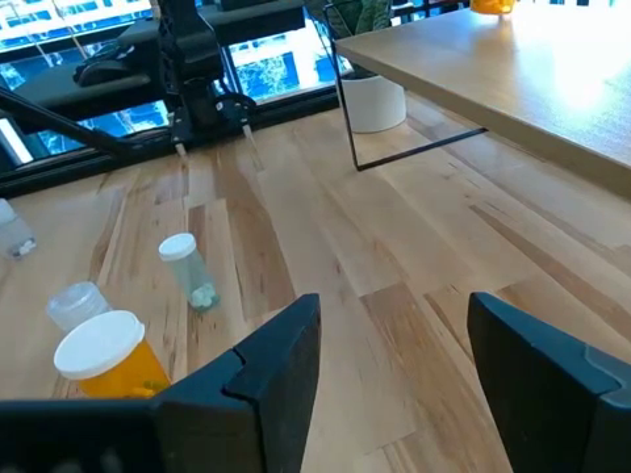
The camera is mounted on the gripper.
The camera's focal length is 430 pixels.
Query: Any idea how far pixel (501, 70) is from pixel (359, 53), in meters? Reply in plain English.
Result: Just about 0.155 meters.
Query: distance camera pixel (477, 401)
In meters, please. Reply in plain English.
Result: 0.233 meters from the camera.
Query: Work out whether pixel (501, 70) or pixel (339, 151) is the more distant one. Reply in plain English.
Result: Farther: pixel (339, 151)
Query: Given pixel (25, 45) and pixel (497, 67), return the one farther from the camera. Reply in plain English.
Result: Pixel (25, 45).
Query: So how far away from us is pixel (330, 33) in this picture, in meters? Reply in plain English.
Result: Close to 0.547 meters.
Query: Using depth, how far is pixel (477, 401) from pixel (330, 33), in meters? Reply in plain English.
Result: Close to 0.479 meters.
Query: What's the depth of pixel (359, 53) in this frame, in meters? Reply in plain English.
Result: About 0.367 meters from the camera.
